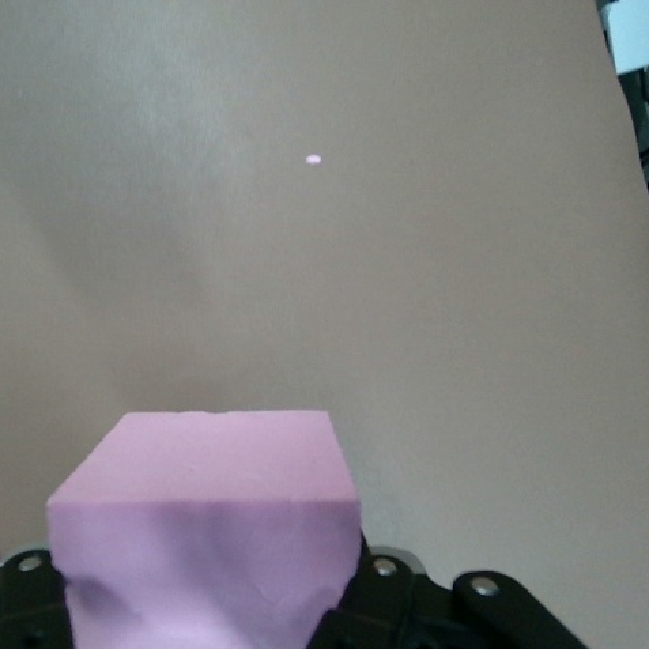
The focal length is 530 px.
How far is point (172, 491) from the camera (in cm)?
11.4
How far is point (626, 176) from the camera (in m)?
0.316
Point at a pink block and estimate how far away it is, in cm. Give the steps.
Position in the image: (204, 531)
Edges: (49, 531), (359, 531)
Apparent size = 359 - 49 = 310 px
Physical size ≈ 6.6 cm
Distance = focal length * physical size / apparent size = 530 * 6.6 / 310 = 11.3 cm
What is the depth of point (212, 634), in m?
0.114
